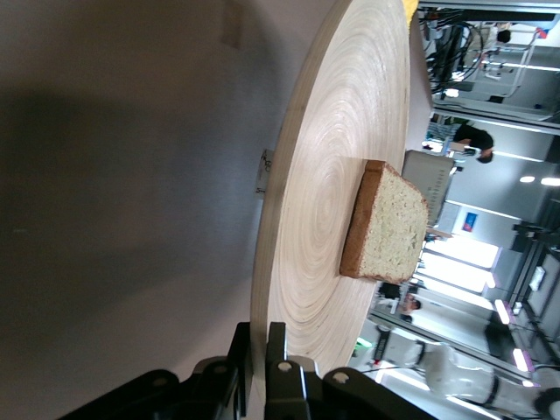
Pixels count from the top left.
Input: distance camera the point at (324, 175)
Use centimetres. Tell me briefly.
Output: Around 23.1 cm.
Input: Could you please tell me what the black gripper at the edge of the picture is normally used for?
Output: It is normally used for grasping and holding objects.
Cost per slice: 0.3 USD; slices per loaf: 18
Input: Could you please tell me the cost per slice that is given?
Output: The cost per slice is 0.3 USD.
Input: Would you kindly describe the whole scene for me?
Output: A slice of bread with a brown crust rests on a round, light wooden surface, with black gripper fingers at the edge of the view. The picture is turned on its side, and the background shows an indoor workspace with people, cables, bright lights and a white robot arm. A plain, brownish-grey surface fills the other side of the picture.
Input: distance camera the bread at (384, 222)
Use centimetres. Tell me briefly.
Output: Estimated at 30.4 cm.
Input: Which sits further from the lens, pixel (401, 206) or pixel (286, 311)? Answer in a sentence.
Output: My answer is pixel (401, 206).
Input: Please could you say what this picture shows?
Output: It shows a sideways view of a slice of bread on a round wooden surface, with a black gripper nearby and a busy indoor workspace behind it.
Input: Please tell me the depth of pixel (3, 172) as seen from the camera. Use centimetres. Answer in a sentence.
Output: It's roughly 14.2 cm from the lens.
